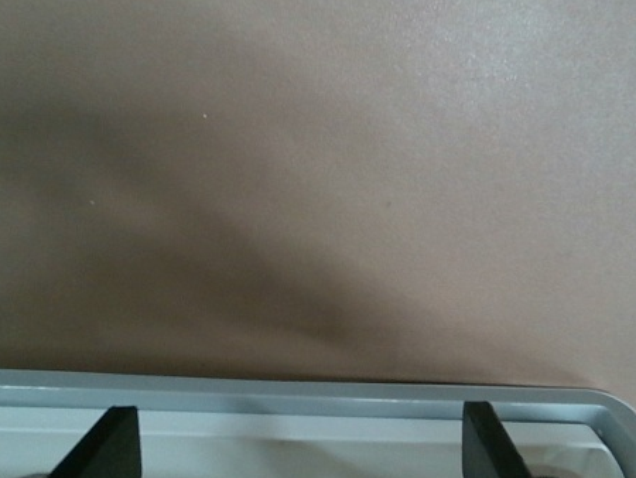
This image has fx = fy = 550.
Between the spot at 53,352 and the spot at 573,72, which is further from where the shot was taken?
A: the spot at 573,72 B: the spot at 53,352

B

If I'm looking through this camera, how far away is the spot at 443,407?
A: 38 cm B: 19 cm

B

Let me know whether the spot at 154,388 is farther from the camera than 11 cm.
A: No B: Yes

B

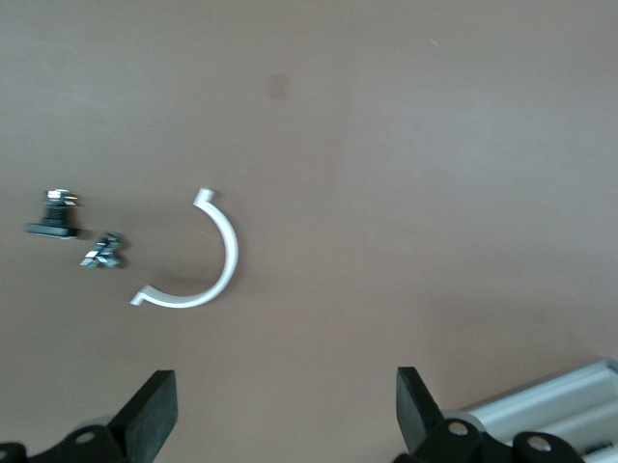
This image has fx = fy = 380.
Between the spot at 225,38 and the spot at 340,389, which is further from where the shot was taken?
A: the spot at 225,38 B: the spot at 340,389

B

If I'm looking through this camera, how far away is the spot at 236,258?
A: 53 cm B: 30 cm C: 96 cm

A

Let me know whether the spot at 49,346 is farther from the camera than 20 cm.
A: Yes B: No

A

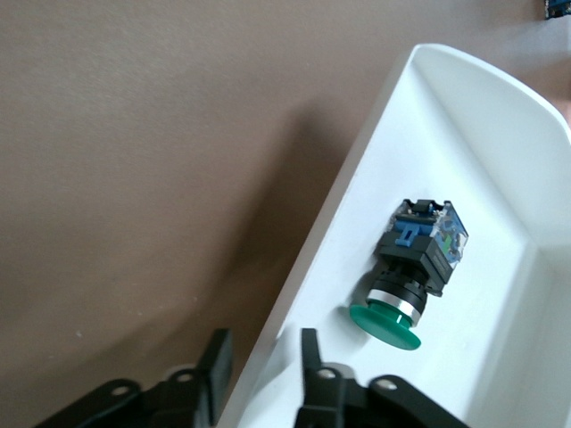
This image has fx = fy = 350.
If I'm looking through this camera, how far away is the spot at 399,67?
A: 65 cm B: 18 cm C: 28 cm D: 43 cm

B

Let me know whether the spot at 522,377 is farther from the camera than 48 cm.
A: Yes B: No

B

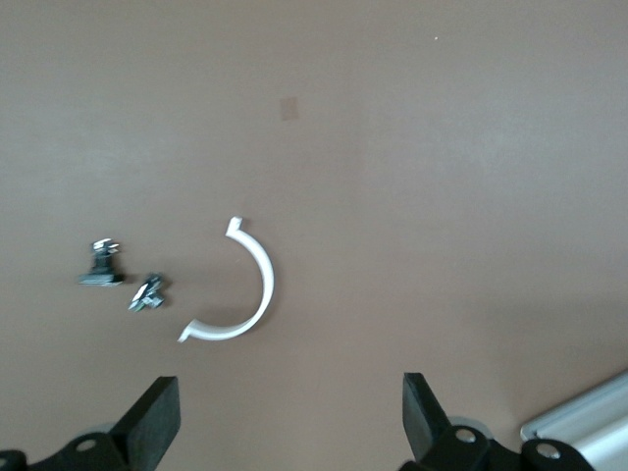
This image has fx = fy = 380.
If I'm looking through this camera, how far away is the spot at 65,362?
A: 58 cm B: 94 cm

A

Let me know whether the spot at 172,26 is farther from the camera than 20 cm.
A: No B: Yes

B

